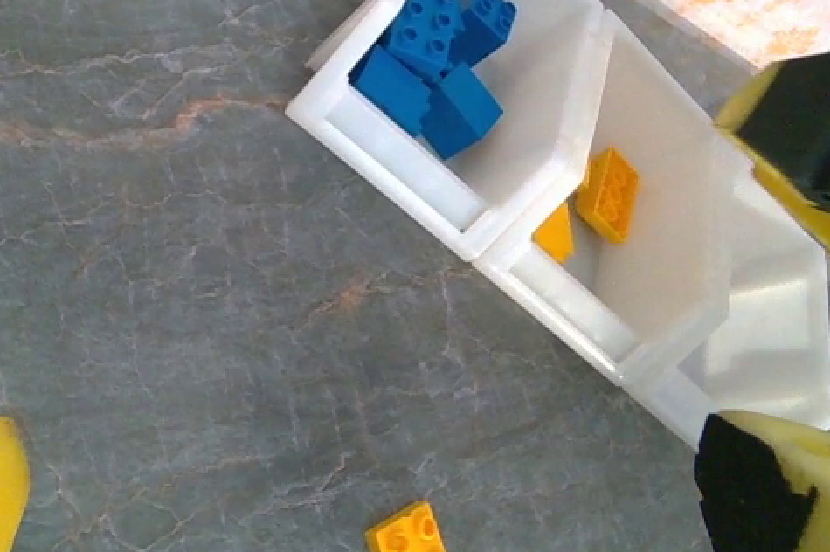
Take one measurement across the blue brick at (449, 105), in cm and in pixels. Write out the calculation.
Actual size: about 3.8 cm
Endpoints: (434, 86), (477, 140)
Size in pixels = sqrt((477 - 434)^2 + (140 - 86)^2) = 69 px
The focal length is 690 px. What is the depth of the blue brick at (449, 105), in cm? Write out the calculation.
Distance from the camera = focal length * actual size / size in pixels = 690 * 3.8 / 69 = 38.0 cm
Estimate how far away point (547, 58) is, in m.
0.402
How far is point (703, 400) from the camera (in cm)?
38.8
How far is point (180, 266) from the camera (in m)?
0.286
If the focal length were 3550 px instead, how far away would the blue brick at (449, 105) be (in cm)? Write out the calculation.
Distance from the camera = focal length * actual size / size in pixels = 3550 * 3.8 / 69 = 195.5 cm
